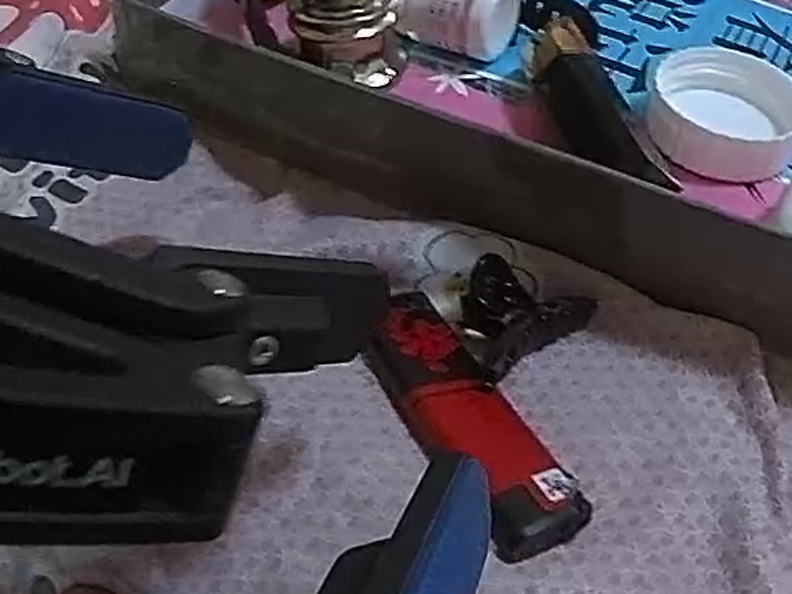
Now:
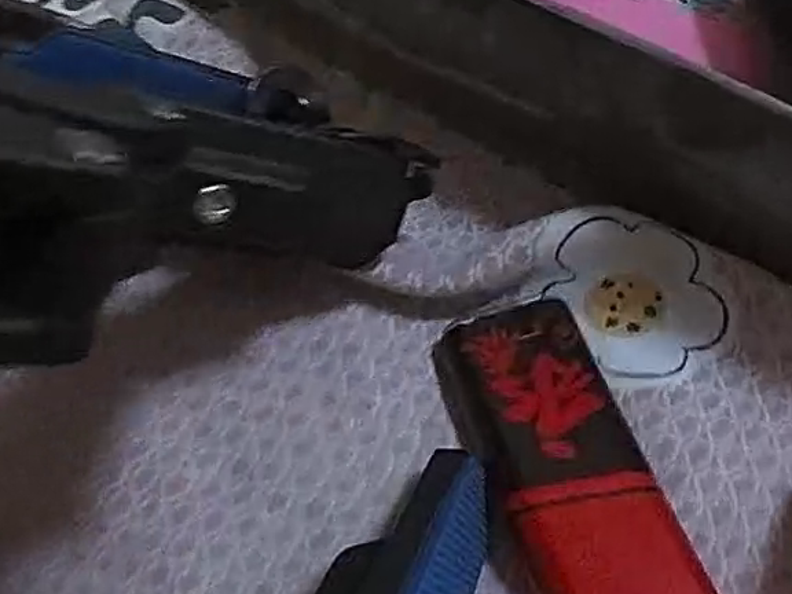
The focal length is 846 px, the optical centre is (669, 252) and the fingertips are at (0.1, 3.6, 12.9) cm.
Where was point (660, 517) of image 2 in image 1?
[498, 391]
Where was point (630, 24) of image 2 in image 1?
[460, 111]
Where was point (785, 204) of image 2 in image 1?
[567, 214]
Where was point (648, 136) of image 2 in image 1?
[476, 180]
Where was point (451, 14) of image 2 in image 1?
[346, 113]
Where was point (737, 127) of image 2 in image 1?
[534, 171]
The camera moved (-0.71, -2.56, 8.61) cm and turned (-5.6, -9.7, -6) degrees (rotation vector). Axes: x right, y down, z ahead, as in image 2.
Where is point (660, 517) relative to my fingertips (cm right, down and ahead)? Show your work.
Match in image 1: (498, 391)
Lens distortion: small
Without the rotation = (498, 391) rotated by (5.6, 9.7, 6) degrees = (635, 295)
Parallax in y = 295 − 517 = -222 px
Pixels from centre = 295 − 252 = 43 px
Depth = (focal length × move down − pixels from centre × move ahead) / parallax = (846 × (-2.56) − 43 × 8.61) / (-222) = (-2165.76 − 370.23) / (-222) = -2535.99 / (-222) = 11.4 cm
Right of the camera = (x − centre x) × depth / focal length = (660 − 669) × 11.4 / 846 = -0.1 cm
Down from the camera = (y − centre y) × depth / focal length = (517 − 252) × 11.4 / 846 = 3.6 cm
From the fingertips = (right, down, depth) − fingertips = (-0.1, 3.6, 11.4) − (0.1, 3.6, 12.9) = (-0.2, 0.0, -1.5) cm
Is that point where the fingertips would close? yes
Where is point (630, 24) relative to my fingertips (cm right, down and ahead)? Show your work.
Match in image 1: (460, 111)
Lens distortion: small
Without the rotation = (460, 111) rotated by (5.6, 9.7, 6) degrees = (624, 15)
Parallax in y = 15 − 24 = -9 px, too small to triangulate
Depth by eye ≈ 17.2 cm
Right of the camera ≈ -0.8 cm
Down from the camera ≈ -4.8 cm
From the fingertips = (right, down, depth) − fingertips = (-0.8, -4.8, 17.2) − (0.1, 3.6, 12.9) = (-0.9, -8.4, 4.3) cm
Is that point where the fingertips would close? no
